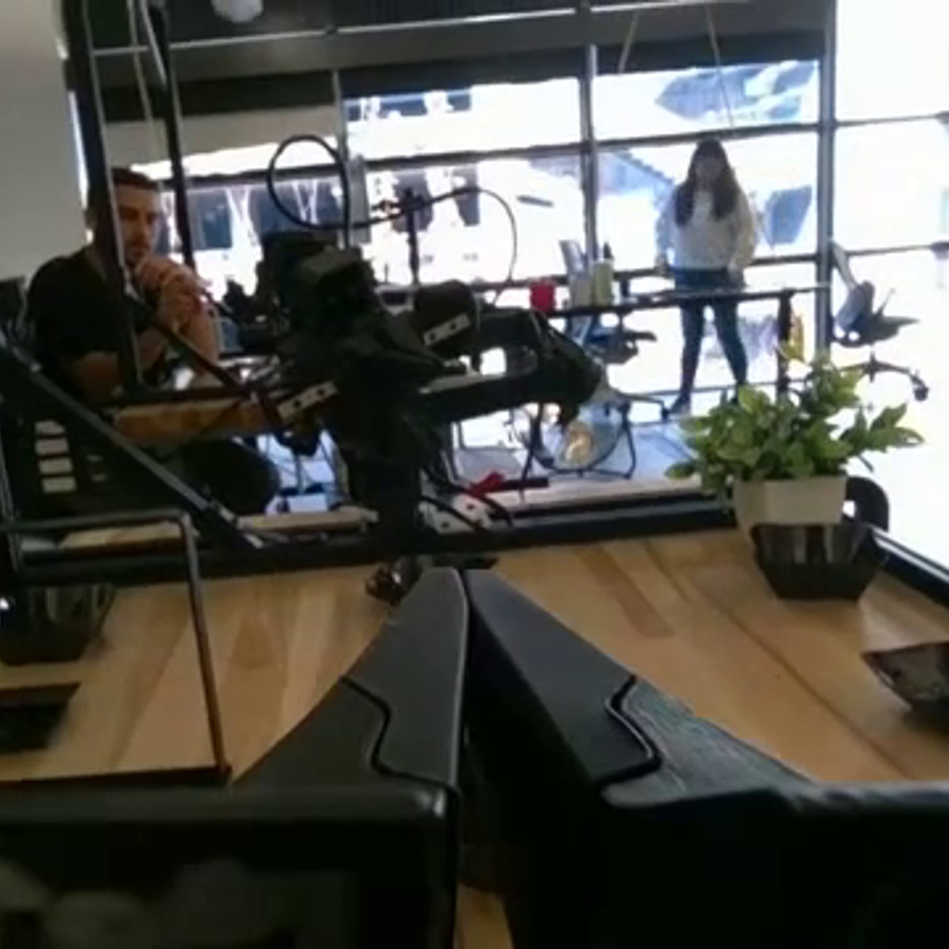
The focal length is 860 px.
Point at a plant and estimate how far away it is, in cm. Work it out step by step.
Location: (773, 436)
Endpoints: (672, 476), (859, 405)
Size in the image = √((859 − 672)² + (476 − 405)²) = 200 px
Real size ≈ 16.5 cm
Distance from the camera = focal length × real size / size in the image = 860 × 16.5 / 200 = 71.0 cm
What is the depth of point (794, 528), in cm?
65.3
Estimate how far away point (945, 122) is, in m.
4.218
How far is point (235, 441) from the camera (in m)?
1.793
